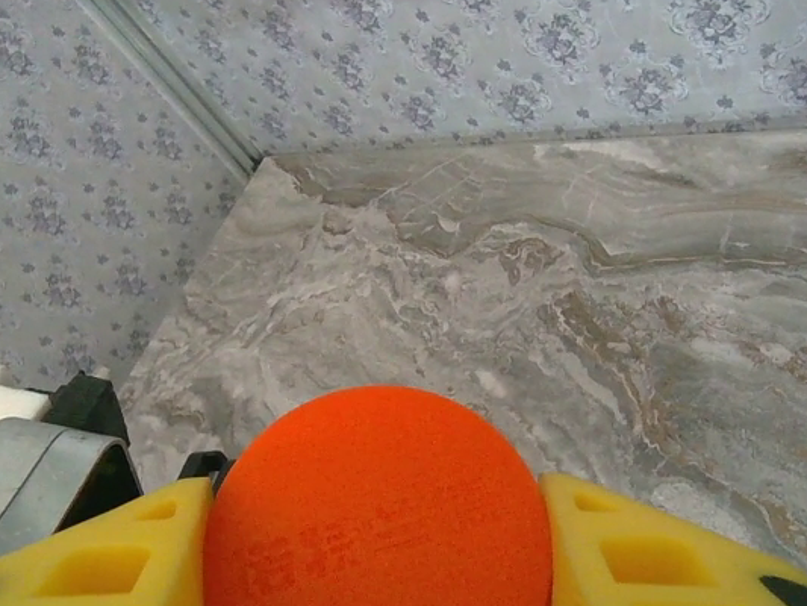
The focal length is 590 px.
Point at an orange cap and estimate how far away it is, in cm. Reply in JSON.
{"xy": [379, 524], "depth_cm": 7.6}
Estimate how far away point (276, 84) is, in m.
0.709
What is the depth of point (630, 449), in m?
0.383
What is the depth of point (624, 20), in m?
0.458
